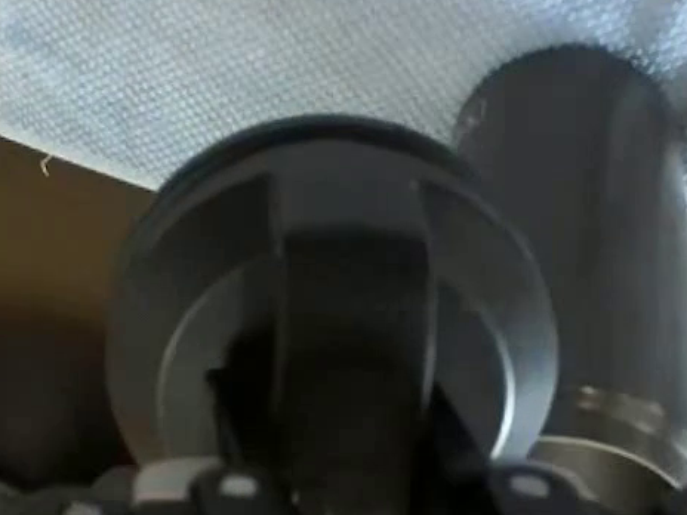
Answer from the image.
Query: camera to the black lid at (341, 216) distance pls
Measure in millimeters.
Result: That's 154 millimeters.
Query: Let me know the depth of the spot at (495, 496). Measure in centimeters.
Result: It's about 13.0 centimeters away.
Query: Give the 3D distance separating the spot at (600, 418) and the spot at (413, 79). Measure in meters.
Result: I get 0.211 meters.
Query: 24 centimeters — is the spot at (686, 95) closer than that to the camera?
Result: no
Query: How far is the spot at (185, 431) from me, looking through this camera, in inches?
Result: Close to 6.8 inches.
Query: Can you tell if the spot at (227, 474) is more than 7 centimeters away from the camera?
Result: yes
